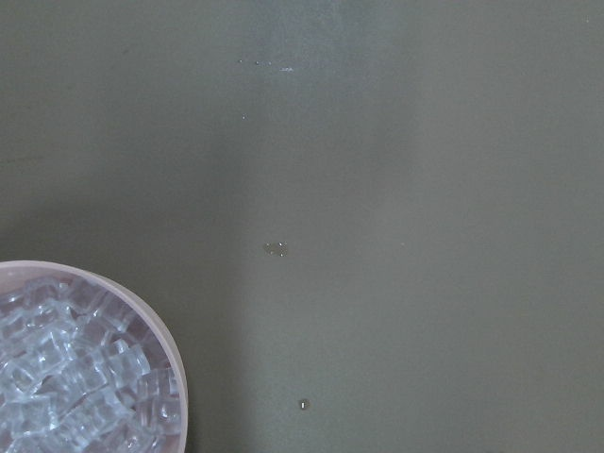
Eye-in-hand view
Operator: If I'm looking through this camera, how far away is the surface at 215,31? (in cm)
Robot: 37 centimeters
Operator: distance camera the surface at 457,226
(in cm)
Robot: 38 centimeters
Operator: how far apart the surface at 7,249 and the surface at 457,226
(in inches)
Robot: 15 inches
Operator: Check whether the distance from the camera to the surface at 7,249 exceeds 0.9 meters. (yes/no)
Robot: No
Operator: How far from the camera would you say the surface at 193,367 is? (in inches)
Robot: 15 inches
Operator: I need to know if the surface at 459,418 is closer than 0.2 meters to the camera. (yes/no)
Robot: No
